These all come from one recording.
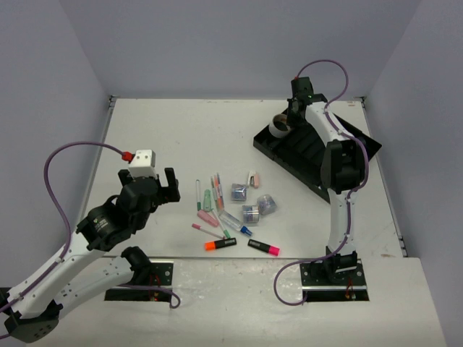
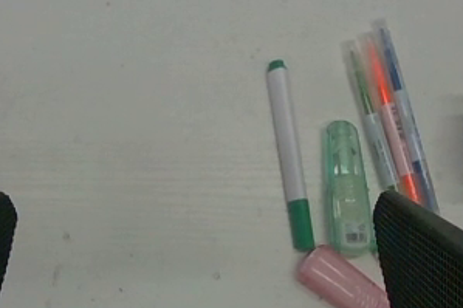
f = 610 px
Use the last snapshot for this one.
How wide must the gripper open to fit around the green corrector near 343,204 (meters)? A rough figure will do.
0.03

